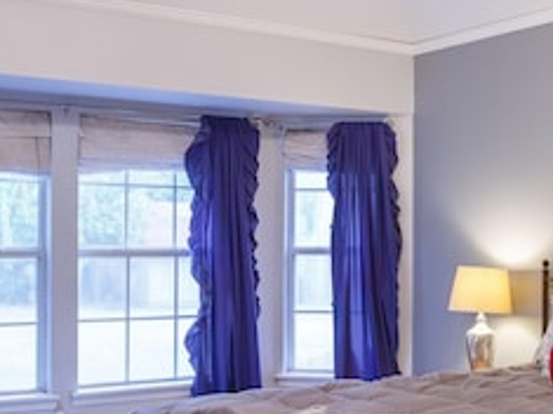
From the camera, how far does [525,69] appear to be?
16.0 feet

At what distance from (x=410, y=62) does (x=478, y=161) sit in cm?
87

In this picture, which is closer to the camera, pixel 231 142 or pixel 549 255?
pixel 549 255

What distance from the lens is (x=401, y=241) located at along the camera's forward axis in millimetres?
5704

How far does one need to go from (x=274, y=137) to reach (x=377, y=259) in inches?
39.8

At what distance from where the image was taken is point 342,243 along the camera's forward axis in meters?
5.65

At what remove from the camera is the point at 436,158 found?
551 centimetres

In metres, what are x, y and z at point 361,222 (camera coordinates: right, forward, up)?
(0.51, 5.61, -0.09)

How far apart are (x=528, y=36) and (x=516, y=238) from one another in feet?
3.56

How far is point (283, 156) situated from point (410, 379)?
2.35 meters

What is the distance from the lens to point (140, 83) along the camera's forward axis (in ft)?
16.3

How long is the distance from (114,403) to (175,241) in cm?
100

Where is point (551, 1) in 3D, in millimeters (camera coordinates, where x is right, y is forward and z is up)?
(1390, 4647, 1053)

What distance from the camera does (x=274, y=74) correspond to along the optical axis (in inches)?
209

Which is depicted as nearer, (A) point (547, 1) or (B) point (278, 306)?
(A) point (547, 1)

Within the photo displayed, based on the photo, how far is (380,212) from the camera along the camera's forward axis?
5.64 meters

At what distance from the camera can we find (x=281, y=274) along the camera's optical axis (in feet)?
19.5

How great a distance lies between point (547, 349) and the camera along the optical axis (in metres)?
4.11

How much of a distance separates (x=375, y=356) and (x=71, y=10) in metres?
2.48

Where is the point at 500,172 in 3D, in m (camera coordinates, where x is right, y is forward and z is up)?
(1.22, 5.03, 0.19)
